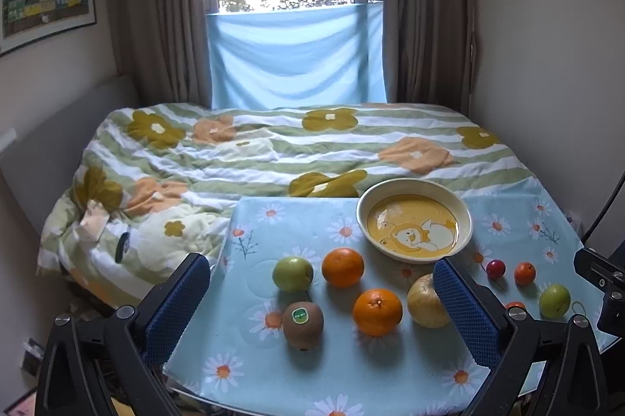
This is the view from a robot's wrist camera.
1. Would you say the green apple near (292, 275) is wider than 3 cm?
yes
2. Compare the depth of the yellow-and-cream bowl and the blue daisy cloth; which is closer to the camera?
blue daisy cloth
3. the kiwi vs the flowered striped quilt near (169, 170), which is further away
flowered striped quilt
